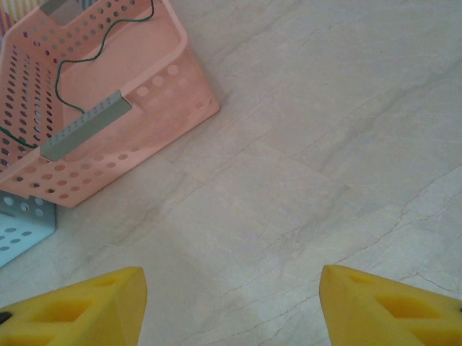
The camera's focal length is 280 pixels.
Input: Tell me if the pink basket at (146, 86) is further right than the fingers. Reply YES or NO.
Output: NO.
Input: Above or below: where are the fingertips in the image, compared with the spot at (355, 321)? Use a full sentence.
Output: In the image, the fingertips are above the spot at (355, 321).
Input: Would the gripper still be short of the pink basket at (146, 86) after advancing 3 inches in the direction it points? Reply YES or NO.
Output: YES.
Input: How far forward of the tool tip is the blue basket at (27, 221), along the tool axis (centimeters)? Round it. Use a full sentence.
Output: Along the gripper's pointing direction, the blue basket at (27, 221) lies ahead of the fingertips by 15 centimeters.
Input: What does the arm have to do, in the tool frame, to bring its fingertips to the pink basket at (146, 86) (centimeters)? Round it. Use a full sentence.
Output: The fingertips will meet the pink basket at (146, 86) after a gripper-frame move of 6 centimeters left, 4 centimeters up and 15 centimeters forward.
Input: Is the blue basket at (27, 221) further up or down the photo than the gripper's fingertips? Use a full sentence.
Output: The blue basket at (27, 221) is further up in the photo.
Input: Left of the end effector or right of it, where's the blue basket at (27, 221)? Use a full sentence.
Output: Relative to the gripper, the blue basket at (27, 221) is on the left.
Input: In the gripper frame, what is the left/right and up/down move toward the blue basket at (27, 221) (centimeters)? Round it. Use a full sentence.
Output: To center the blue basket at (27, 221) on the tool axis, the gripper moves 19 centimeters left and 9 centimeters down.
